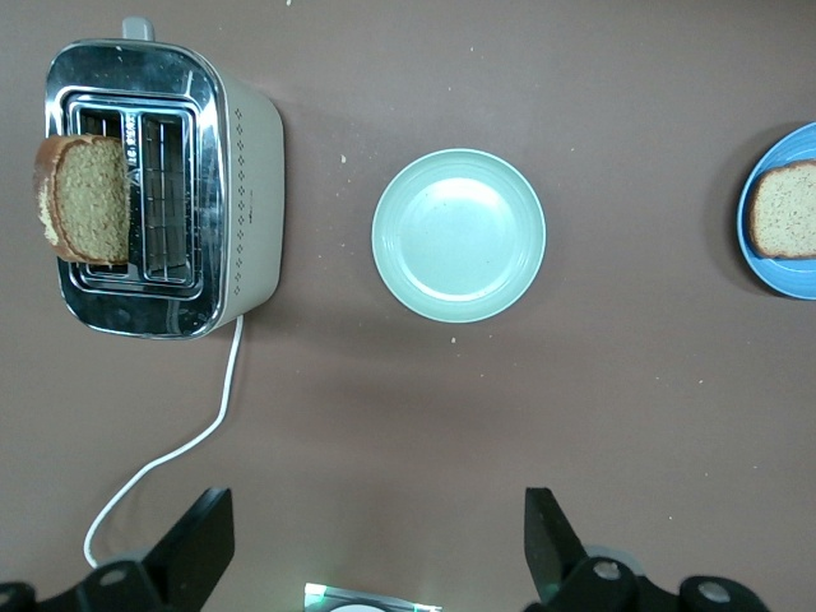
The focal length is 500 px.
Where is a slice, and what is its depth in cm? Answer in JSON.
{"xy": [80, 179], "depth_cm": 39.2}
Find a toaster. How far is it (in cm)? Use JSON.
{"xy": [199, 134], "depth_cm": 40.3}
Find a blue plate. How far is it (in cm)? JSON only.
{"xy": [792, 277], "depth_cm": 56.7}
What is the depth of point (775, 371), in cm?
60.5
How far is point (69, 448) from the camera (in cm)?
67.7
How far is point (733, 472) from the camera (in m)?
0.636
